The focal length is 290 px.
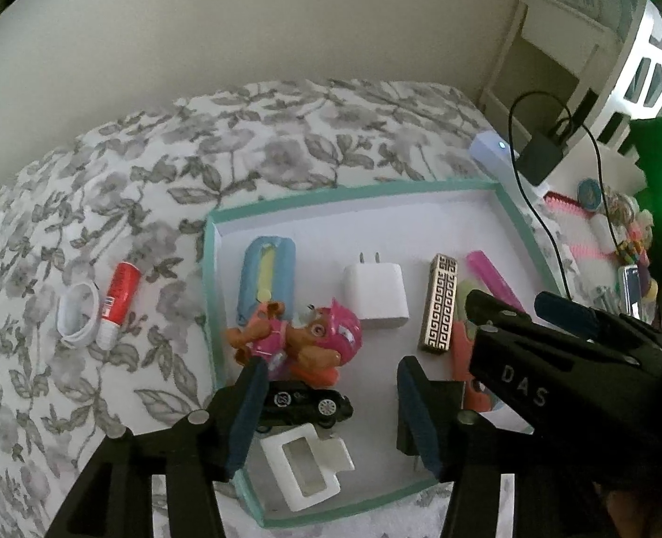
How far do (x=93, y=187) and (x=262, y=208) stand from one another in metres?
0.25

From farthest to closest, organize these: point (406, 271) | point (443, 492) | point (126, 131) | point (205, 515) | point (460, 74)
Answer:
point (460, 74)
point (126, 131)
point (406, 271)
point (443, 492)
point (205, 515)

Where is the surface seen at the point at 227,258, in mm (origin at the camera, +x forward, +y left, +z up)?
(223, 83, 9)

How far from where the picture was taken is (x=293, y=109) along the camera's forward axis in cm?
33.4

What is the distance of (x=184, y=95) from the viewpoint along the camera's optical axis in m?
0.35

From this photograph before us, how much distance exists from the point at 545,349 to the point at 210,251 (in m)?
0.21

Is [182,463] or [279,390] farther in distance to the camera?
[279,390]

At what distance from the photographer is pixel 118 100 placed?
12.94 inches

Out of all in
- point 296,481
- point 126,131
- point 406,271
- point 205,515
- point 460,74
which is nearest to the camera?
point 205,515

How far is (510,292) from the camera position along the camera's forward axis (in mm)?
204

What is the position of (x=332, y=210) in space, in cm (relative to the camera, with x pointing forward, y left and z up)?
(24.7, -0.1, 5.1)

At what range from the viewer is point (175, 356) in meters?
0.19

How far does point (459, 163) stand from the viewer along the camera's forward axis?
31.1 cm

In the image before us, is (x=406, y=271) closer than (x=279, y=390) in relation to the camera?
No

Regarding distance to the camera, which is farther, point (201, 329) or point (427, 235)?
point (427, 235)

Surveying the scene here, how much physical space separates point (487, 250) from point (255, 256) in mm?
212

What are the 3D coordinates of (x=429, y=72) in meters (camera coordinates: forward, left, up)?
(0.430, -0.184, 0.376)

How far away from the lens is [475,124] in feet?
1.21

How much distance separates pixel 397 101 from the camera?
1.195 feet

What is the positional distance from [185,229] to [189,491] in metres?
0.24

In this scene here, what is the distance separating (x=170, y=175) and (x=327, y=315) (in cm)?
24.5

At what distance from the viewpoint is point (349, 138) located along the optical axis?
29.7cm

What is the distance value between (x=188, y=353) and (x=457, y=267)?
23.4cm
